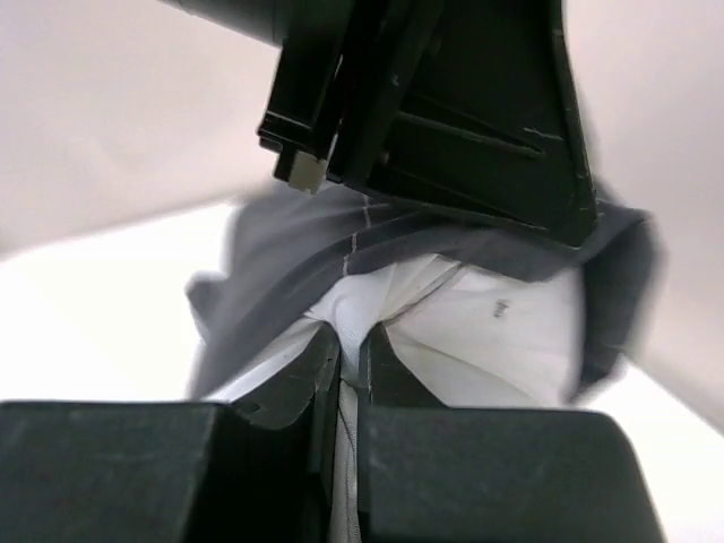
- lens-to-spot at (x=294, y=154) distance (m): 0.094
- the spot at (x=483, y=100) or the spot at (x=131, y=70) in front: spot at (x=483, y=100)
- the spot at (x=294, y=154) → the spot at (x=544, y=477) length (m): 0.079
- depth reading for the spot at (x=578, y=240) (m): 0.143
